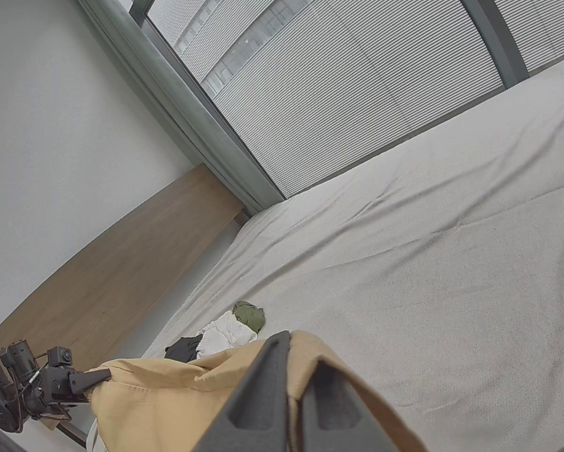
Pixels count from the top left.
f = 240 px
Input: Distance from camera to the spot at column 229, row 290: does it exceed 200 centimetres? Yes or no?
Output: No.
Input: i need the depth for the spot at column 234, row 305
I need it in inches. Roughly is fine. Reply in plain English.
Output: The spot at column 234, row 305 lies at roughly 28 inches from the camera.
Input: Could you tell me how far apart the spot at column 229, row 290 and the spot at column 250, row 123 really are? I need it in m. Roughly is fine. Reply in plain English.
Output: The distance separating the spot at column 229, row 290 and the spot at column 250, row 123 is roughly 0.96 metres.
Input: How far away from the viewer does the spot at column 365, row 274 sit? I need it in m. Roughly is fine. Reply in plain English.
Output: The estimated depth of the spot at column 365, row 274 from the camera is 0.48 metres.
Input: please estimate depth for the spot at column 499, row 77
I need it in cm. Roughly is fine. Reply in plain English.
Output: The spot at column 499, row 77 appears at a camera distance of 70 centimetres.
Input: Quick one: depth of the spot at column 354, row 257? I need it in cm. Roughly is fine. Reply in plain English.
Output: The camera sees the spot at column 354, row 257 at a depth of 55 centimetres.
